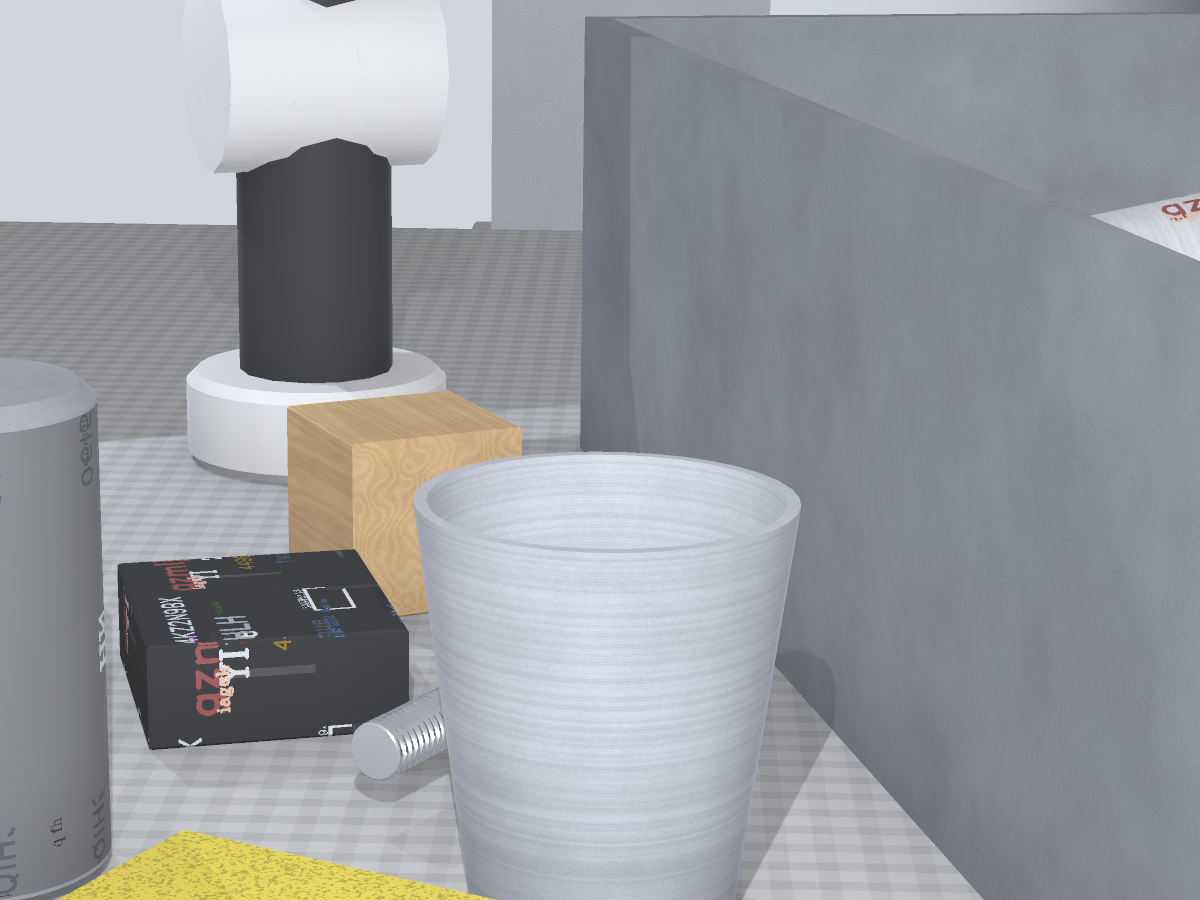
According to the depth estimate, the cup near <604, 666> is 60.4 cm from the camera.
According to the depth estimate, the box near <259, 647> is 76.2 cm from the camera.
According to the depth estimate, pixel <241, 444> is 104.0 cm from the camera.
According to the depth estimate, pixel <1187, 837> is 55.3 cm from the camera.
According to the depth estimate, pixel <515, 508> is 67.2 cm from the camera.
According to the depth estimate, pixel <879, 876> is 68.2 cm from the camera.
